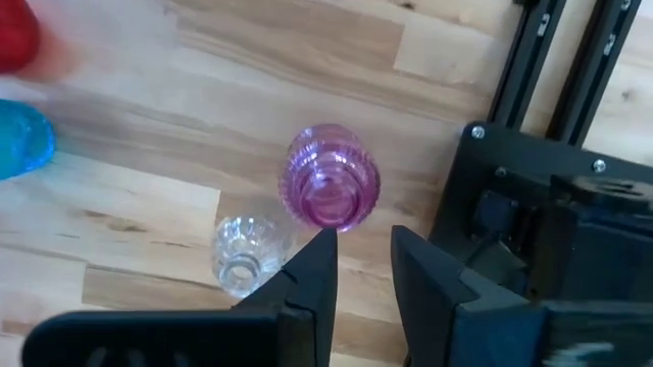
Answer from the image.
**Moving your eyes upward from the bottom of the picture, which do you hit first: the blue vase at (26, 126) or the red vase at (18, 23)?**
the blue vase

**If the image is read out row by row starting from the top, is the blue vase at (26, 126) reached after the red vase at (18, 23)?**
yes

